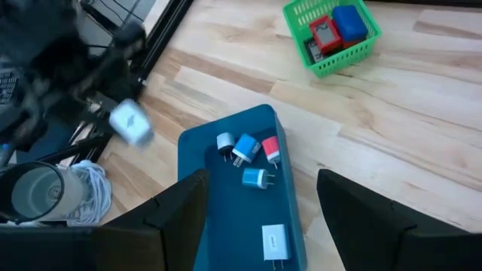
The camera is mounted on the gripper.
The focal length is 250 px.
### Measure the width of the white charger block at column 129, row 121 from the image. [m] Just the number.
0.034

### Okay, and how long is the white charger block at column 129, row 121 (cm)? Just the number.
5.1

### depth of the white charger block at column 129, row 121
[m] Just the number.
0.251

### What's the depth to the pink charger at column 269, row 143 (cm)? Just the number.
39.5

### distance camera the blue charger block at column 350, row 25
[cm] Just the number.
37.9

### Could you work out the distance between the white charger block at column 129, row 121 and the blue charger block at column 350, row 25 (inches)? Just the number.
13.8

